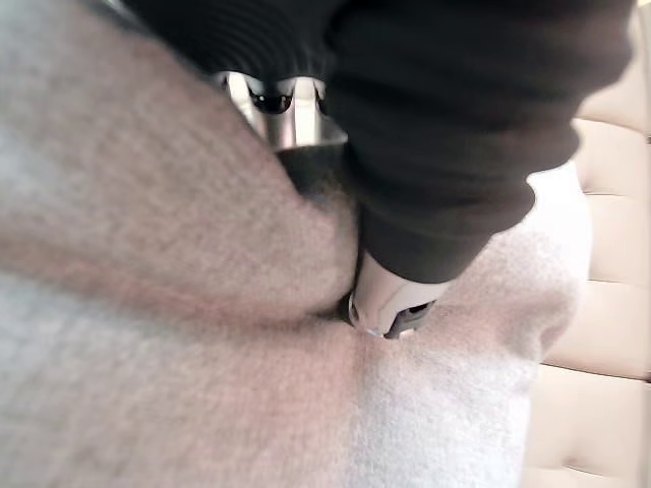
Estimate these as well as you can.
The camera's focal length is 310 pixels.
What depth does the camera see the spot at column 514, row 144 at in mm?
53mm.
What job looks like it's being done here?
Pressing into or gripping soft fabric
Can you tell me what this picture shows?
A close, slightly blurry view shows black, ridged parts with shiny silver ends against soft, pale grey fabric, with a beige padded surface at the right.
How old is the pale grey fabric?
I can't tell its age from the photo.
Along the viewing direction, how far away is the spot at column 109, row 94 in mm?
51mm.
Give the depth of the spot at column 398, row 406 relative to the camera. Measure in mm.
107mm.
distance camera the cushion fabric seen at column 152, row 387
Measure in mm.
64mm.
